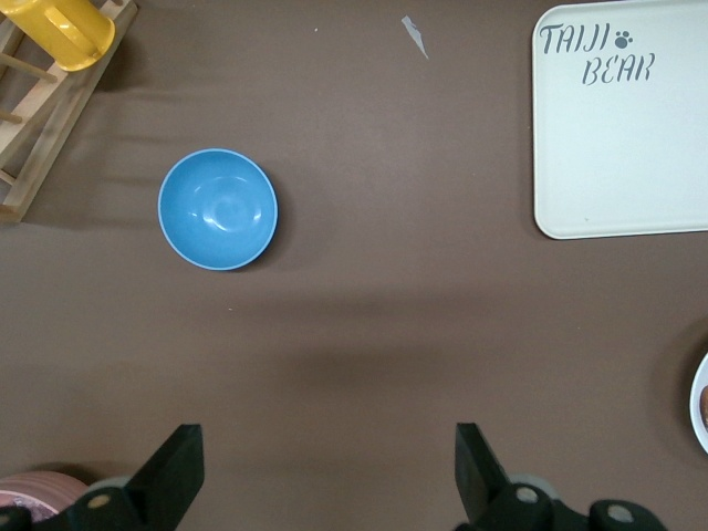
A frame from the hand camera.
the blue bowl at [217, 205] lateral side relative to the gripper:
left
forward gap from the fingertips along the approach axis to the blue bowl:
36 cm
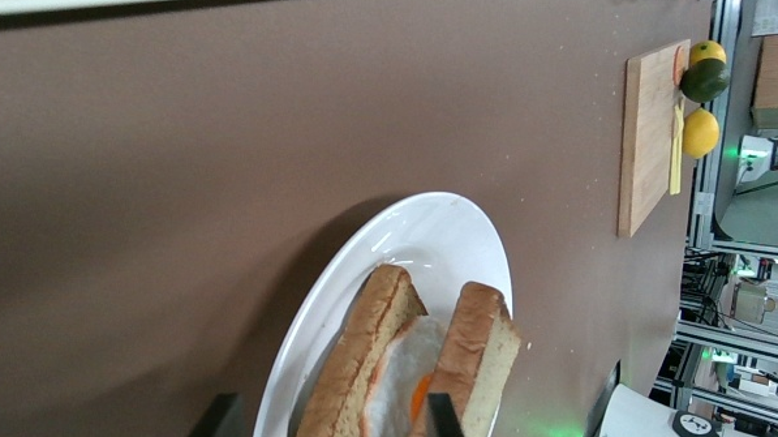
the white plate at [434, 234] lateral side relative to the gripper:
right
forward gap from the fingertips along the approach axis to the white plate at [434, 234]:
12 cm
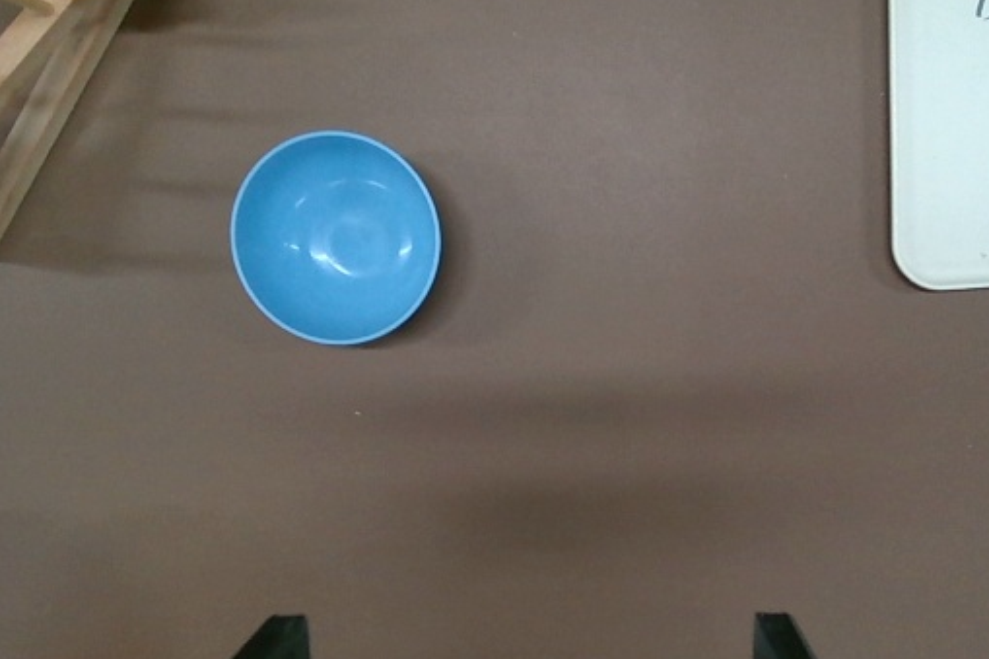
the blue bowl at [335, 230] lateral side relative to the gripper:
left
forward gap from the fingertips along the approach axis to the blue bowl:
36 cm
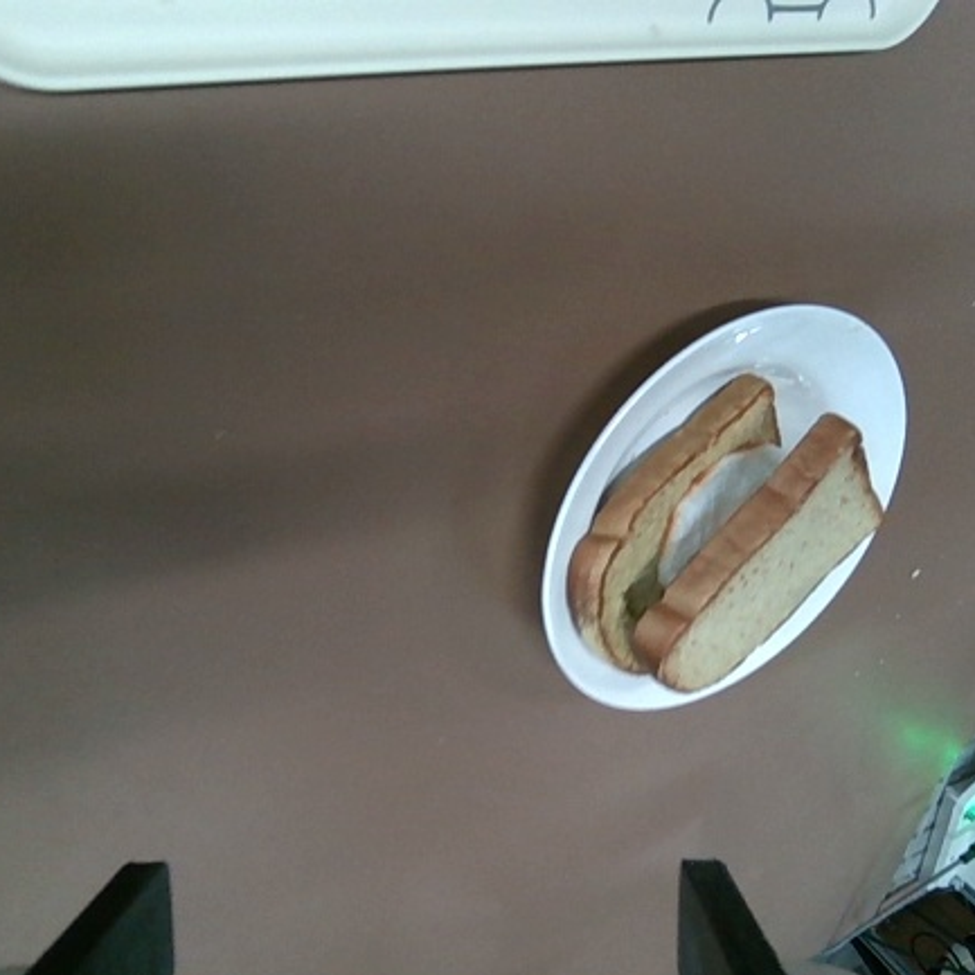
the white plate at [823, 361] lateral side relative to the gripper:
right
forward gap from the fingertips along the approach axis to the white plate at [823, 361]:
26 cm
